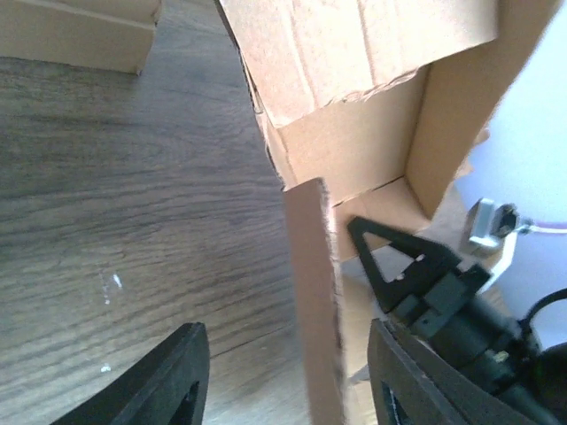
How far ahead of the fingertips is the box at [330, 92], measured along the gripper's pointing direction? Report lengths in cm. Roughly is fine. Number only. 6
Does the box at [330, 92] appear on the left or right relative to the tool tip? right
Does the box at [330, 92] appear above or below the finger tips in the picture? above
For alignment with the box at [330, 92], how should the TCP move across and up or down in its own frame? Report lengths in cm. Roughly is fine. right: 1, up: 6
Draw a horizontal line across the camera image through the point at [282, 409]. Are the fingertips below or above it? above
